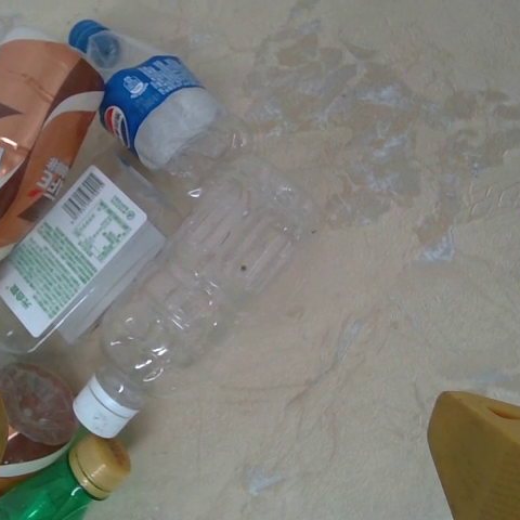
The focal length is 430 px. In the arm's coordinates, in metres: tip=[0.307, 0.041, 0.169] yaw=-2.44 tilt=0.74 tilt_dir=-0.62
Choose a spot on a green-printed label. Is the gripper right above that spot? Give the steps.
Green-printed label: at (70, 265)
Going straight down, the gripper lands at: (280, 382)
Offset right in the picture ≈ -0.112 m
Offset up in the picture ≈ 0.063 m
Picture right, in the arm's axes = (cos(yaw), sin(yaw)) = (cos(-2.44), sin(-2.44)) = (-0.764, -0.645)
Picture up, in the arm's axes = (-sin(yaw), cos(yaw)) = (0.645, -0.764)
Move = offset right * picture right + offset up * picture up = -0.112 * (-0.764, -0.645) + 0.063 * (0.645, -0.764) = (0.126, 0.024) m
Target = tip + move = (0.307, 0.041) + (0.126, 0.024) = (0.433, 0.065) m
Distance to move = sqrt(0.126^2 + 0.024^2) = 0.128 m
Lined up (within 0.02 m)? 0.128 >= 0.02, so no
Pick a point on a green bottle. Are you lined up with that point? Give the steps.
Green bottle: at (31, 503)
Going straight down, the gripper lands at: (280, 382)
Offset right in the picture ≈ -0.118 m
Offset up in the picture ≈ -0.057 m
Picture right, in the arm's axes = (cos(yaw), sin(yaw)) = (cos(-2.44), sin(-2.44)) = (-0.764, -0.645)
Picture up, in the arm's axes = (-sin(yaw), cos(yaw)) = (0.645, -0.764)
Move = offset right * picture right + offset up * picture up = -0.118 * (-0.764, -0.645) + (-0.057) * (0.645, -0.764) = (0.053, 0.120) m
Target = tip + move = (0.307, 0.041) + (0.053, 0.120) = (0.360, 0.161) m
Distance to move = sqrt(0.053^2 + 0.120^2) = 0.131 m
Lined up (within 0.02 m)? 0.131 >= 0.02, so no
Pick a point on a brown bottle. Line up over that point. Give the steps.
Brown bottle: at (11, 184)
Going straight down, the gripper lands at: (280, 382)
Offset right in the picture ≈ -0.124 m
Offset up in the picture ≈ 0.097 m
Picture right, in the arm's axes = (cos(yaw), sin(yaw)) = (cos(-2.44), sin(-2.44)) = (-0.764, -0.645)
Picture up, in the arm's axes = (-sin(yaw), cos(yaw)) = (0.645, -0.764)
Move = offset right * picture right + offset up * picture up = -0.124 * (-0.764, -0.645) + 0.097 * (0.645, -0.764) = (0.157, 0.006) m
Target = tip + move = (0.307, 0.041) + (0.157, 0.006) = (0.464, 0.047) m
Distance to move = sqrt(0.157^2 + 0.006^2) = 0.157 m
Lined up before moving (within 0.02 m)? 0.157 >= 0.02, so no
